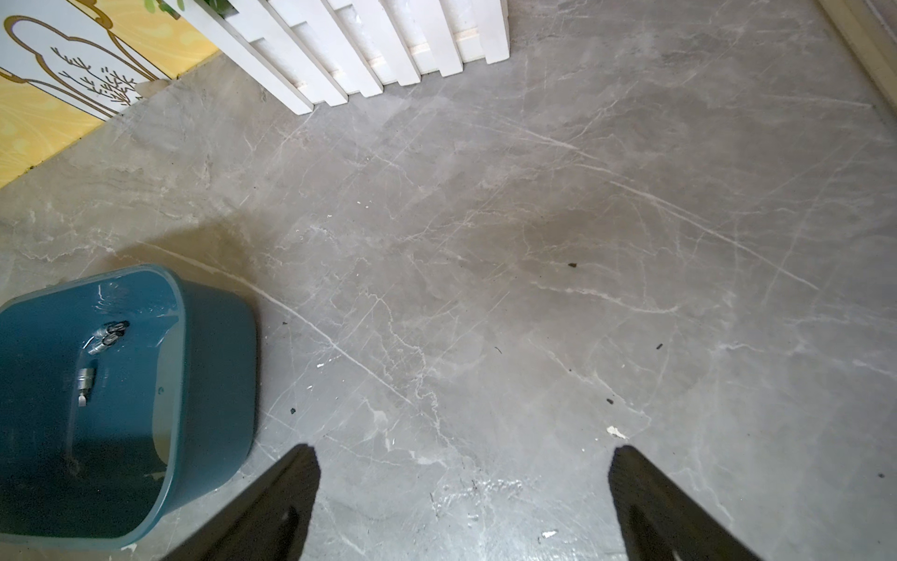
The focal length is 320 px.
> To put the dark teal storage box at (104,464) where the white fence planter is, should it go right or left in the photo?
right
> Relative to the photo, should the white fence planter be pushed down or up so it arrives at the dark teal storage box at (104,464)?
down
